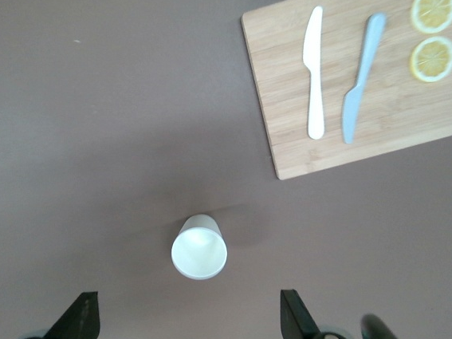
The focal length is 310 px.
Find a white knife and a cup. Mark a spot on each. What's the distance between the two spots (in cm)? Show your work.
White knife: pixel (313, 33), depth ≈ 41.5 cm
Cup: pixel (198, 251), depth ≈ 48.3 cm
Gap in the image plane ≈ 34.8 cm
Depth gap = 48.3 − 41.5 = 6.8 cm
Straight-line distance = √(gap in the image plane² + depth gap²) = √(34.8² + 6.8²) = 35.5 cm
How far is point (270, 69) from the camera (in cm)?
42.8
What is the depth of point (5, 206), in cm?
49.0
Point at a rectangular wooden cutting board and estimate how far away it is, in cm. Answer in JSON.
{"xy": [407, 112], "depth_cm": 44.2}
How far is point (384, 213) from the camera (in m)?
0.49
